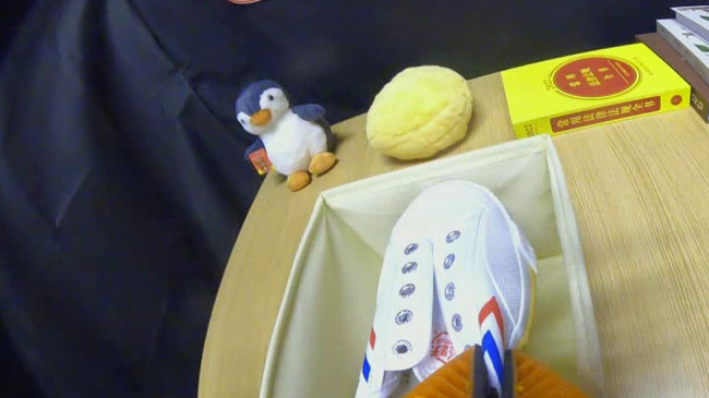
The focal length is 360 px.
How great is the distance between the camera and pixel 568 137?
39.7 centimetres

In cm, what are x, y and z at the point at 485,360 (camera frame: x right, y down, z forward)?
(4.6, 7.3, 12.0)

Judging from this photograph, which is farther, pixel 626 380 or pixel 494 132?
pixel 494 132

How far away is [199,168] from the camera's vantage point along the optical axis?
1.01 m

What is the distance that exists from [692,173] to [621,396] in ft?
0.94

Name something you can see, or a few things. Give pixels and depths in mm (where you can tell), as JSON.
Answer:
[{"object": "round pale-yellow bumpy cushion", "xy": [419, 112], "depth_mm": 465}, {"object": "black cloth wall", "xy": [143, 82]}]

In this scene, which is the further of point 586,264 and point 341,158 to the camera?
point 341,158

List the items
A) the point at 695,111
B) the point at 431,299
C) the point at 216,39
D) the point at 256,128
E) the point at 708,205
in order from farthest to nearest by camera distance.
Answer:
the point at 216,39, the point at 256,128, the point at 695,111, the point at 708,205, the point at 431,299

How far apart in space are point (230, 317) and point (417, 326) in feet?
1.50

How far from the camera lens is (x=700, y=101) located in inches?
11.04

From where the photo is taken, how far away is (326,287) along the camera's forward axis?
0.906 feet

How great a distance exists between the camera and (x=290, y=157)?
2.152 feet

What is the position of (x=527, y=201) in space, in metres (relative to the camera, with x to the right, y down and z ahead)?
(0.124, 0.002, 0.237)

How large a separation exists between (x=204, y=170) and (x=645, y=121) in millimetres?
1079

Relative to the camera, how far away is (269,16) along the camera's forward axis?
2.445ft

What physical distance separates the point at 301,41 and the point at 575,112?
0.65 meters

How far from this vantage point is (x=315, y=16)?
0.72 meters

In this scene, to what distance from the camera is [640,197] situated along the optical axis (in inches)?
11.07
